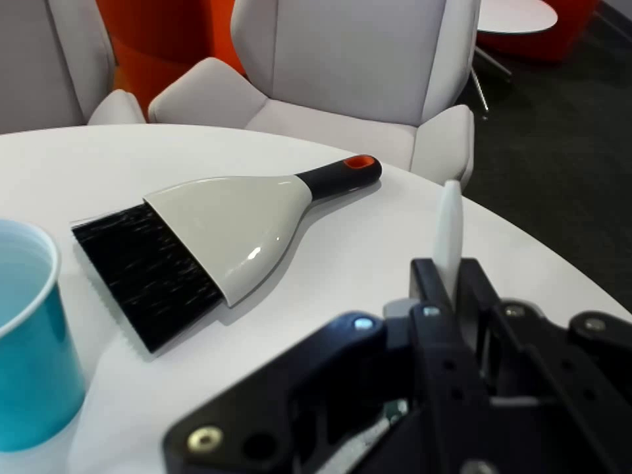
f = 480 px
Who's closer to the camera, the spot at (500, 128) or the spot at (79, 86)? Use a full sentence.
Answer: Comparing the spot at (500, 128) and the spot at (79, 86), the smaller distance from the camera belongs to the spot at (79, 86).
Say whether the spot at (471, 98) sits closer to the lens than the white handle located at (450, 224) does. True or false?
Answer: false
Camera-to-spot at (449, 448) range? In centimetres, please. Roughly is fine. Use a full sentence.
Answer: By my estimate, the spot at (449, 448) is 7 cm from the camera.
